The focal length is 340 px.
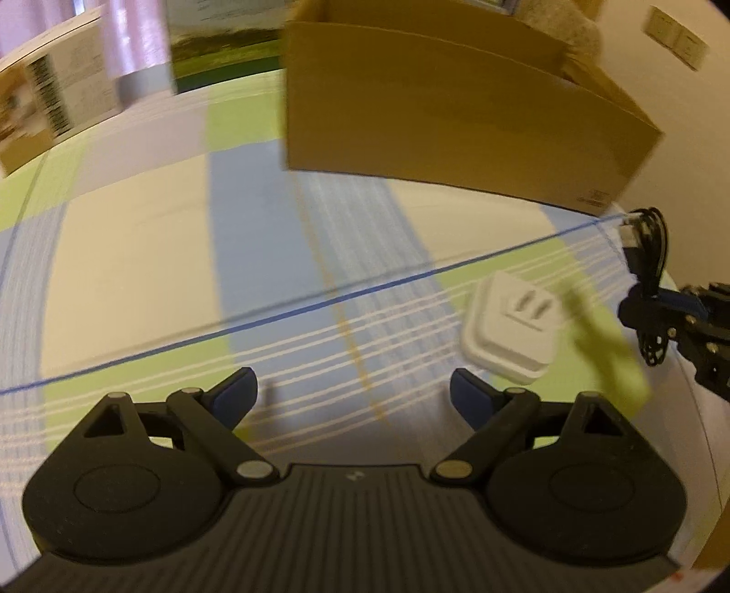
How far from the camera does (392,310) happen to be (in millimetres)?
212

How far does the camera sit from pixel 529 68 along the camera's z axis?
0.169 metres

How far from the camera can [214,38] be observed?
27.9cm

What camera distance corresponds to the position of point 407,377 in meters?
0.191

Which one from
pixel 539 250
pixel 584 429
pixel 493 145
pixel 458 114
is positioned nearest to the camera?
pixel 584 429

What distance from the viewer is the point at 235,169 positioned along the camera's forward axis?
0.844ft

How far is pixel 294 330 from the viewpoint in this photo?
0.197m

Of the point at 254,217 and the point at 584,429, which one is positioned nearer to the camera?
the point at 584,429

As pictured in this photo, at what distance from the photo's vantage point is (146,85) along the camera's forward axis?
1.067ft

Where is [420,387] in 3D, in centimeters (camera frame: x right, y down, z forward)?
(3.8, 5.6, 18.8)

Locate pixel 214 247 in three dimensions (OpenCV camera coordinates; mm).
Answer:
(-97, -29, 218)

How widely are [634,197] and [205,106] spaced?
35.86 inches

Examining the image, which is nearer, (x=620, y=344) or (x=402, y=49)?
(x=402, y=49)

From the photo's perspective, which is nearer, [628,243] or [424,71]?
[628,243]

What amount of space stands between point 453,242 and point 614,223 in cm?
23.3

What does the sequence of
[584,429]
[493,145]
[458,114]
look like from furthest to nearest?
[493,145] → [458,114] → [584,429]

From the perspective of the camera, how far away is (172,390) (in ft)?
0.551

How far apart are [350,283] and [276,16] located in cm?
33.3

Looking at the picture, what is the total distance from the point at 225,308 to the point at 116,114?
31.3 centimetres

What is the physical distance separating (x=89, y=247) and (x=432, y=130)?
0.277m

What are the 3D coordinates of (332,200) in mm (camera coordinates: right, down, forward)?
(-18, -68, 252)

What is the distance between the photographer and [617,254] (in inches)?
10.84

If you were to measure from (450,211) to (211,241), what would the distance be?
7.24 inches
